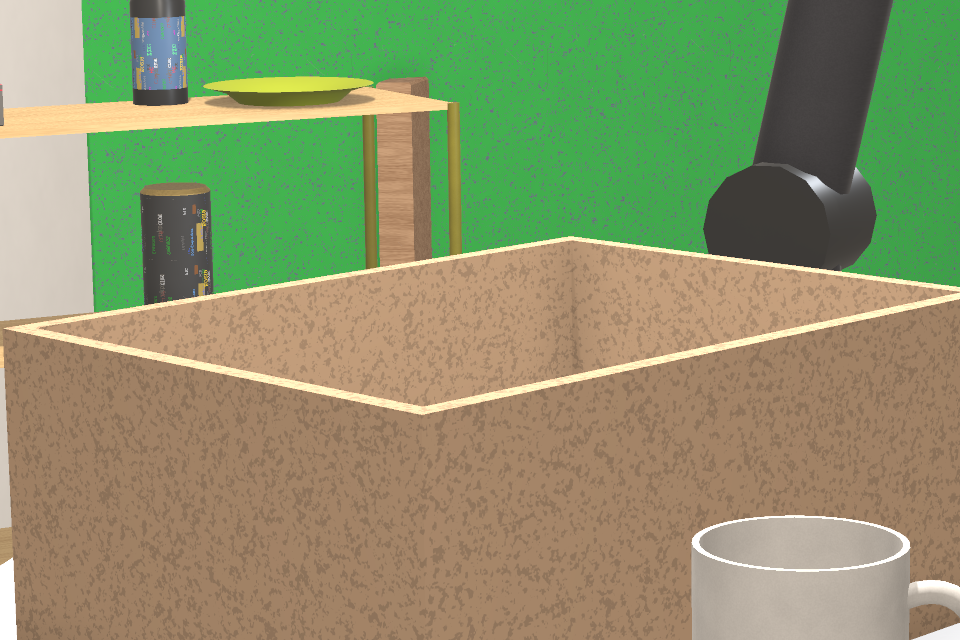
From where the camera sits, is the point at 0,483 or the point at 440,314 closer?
the point at 440,314

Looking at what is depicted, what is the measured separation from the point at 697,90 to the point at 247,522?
322.6cm

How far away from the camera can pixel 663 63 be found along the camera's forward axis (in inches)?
170.59

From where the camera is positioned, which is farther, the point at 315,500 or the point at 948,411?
the point at 948,411

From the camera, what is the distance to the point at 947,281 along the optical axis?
15.249 ft

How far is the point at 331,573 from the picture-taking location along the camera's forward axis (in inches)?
46.07

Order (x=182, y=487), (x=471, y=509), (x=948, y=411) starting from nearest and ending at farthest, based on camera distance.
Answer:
1. (x=471, y=509)
2. (x=182, y=487)
3. (x=948, y=411)

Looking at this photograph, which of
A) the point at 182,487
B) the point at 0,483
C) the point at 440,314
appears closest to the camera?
the point at 182,487

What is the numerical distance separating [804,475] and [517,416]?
202mm

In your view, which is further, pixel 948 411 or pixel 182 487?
pixel 948 411

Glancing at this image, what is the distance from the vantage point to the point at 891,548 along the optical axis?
3.792ft

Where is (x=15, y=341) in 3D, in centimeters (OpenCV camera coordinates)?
(-22.6, 1.0, 132.0)

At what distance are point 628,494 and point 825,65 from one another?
1.837 feet

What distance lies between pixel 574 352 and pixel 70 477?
0.39 meters

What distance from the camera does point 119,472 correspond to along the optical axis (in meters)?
1.27

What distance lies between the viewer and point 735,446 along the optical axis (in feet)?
4.13

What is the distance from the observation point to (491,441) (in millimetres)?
1145

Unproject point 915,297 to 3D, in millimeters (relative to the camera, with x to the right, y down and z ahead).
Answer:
(226, -12, 1411)

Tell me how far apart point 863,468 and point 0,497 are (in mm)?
1742

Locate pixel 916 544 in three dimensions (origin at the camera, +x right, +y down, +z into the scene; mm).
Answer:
(220, 113, 1367)

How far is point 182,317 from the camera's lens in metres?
1.39

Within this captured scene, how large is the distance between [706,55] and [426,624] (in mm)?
3305

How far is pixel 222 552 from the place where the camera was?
4.015 ft
